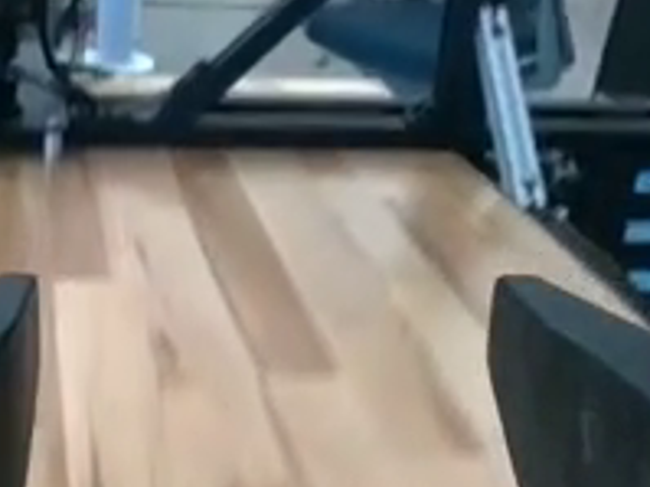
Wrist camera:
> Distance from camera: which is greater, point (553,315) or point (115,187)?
point (115,187)
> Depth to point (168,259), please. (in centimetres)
60.9cm
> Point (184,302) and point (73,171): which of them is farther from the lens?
point (73,171)
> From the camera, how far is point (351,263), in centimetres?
63.5cm
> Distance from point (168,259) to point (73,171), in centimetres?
14.4cm
